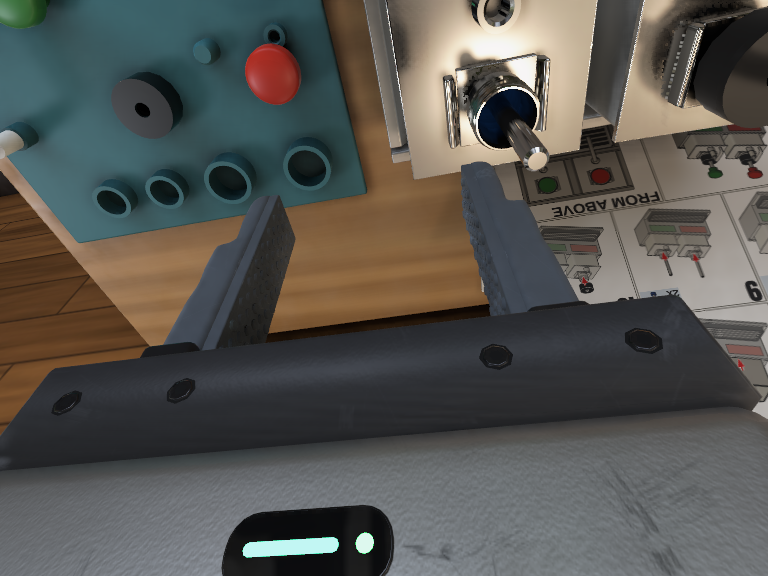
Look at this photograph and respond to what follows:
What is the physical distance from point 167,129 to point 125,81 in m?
0.041

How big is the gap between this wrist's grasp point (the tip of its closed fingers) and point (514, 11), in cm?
11.4

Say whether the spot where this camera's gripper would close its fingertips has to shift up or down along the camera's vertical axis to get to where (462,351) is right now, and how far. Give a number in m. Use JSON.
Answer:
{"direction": "down", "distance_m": 0.041}

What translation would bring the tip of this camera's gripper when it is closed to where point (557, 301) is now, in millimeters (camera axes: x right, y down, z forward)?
(40, 34, -66)

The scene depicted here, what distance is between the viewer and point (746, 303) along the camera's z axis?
0.283m

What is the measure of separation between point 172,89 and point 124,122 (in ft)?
0.155

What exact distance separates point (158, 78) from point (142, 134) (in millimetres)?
47

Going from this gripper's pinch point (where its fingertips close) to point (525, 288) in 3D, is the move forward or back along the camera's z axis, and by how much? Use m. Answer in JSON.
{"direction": "back", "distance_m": 0.062}

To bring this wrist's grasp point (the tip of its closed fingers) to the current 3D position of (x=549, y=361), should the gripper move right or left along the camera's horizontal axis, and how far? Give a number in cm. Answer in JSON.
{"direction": "right", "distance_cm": 2.8}

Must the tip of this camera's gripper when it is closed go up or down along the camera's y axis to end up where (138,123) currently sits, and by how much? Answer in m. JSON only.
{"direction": "up", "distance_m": 0.103}

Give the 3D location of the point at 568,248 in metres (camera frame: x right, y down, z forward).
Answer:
(0.144, -0.031, 0.316)

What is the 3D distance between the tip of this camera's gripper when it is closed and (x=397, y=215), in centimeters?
27.7

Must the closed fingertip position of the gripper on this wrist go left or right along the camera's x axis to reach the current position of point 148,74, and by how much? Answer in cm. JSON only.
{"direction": "left", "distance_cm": 18.4}

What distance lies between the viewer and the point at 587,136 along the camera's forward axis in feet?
1.129

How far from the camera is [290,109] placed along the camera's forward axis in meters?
0.346

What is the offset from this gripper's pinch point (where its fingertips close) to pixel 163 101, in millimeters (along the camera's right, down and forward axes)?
(-170, -116, 170)

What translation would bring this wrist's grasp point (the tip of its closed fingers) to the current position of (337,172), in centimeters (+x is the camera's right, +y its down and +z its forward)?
(-4.0, -7.8, 23.3)

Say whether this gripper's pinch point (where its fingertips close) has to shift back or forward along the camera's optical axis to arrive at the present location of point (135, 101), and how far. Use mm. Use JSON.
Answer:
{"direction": "forward", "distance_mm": 170}

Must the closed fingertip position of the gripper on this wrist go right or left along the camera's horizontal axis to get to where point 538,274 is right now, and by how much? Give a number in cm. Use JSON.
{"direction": "right", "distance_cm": 3.8}

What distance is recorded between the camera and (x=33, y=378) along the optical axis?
593mm
